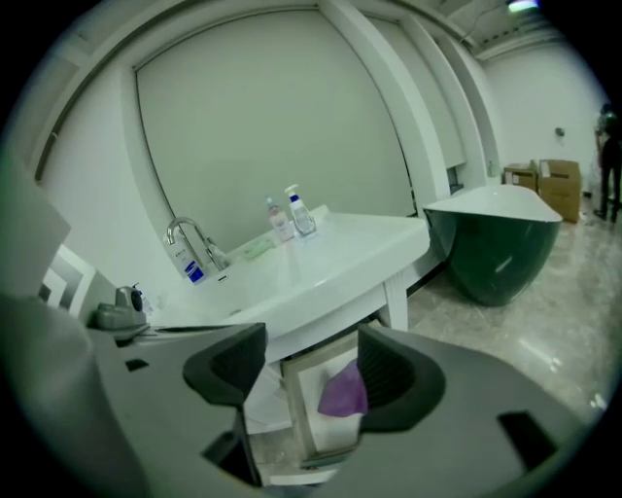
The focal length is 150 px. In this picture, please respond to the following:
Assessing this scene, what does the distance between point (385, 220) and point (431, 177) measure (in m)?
0.918

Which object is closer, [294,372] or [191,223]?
[294,372]

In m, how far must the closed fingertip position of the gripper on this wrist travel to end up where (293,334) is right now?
0.149

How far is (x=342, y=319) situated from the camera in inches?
9.59

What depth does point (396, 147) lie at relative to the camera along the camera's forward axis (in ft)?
2.703

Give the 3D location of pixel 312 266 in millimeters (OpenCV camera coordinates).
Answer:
(-2, 30, 280)

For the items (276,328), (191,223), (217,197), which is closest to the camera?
(276,328)

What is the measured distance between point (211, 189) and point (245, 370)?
2.813ft

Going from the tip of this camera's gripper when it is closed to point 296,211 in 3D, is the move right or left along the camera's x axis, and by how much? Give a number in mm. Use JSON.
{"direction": "left", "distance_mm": 46}

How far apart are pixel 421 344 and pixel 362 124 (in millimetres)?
1102

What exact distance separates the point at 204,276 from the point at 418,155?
140.3 cm

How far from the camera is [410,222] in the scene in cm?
20.8

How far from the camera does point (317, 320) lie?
0.228 metres

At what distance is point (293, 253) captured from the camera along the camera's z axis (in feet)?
1.328

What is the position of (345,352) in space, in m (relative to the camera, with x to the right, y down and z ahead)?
(0.083, 0.264, 0.329)

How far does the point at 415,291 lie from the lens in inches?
36.87

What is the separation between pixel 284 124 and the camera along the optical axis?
2.083 ft

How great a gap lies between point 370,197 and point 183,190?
1109mm

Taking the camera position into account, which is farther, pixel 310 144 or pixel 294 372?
pixel 310 144

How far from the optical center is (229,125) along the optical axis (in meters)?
0.569

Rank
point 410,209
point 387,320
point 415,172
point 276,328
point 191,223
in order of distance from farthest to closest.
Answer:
point 410,209
point 415,172
point 191,223
point 387,320
point 276,328

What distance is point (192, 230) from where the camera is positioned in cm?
67.3

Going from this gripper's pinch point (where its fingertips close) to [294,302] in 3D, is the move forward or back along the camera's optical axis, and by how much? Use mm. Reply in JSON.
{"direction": "forward", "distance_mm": 64}

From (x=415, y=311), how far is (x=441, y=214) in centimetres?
65.6

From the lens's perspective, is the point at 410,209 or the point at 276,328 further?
the point at 410,209

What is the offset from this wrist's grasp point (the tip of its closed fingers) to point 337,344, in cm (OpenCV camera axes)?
(6.4, 16.8, 20.0)

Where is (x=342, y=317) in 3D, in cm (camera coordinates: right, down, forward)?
(5.1, 11.8, 24.2)
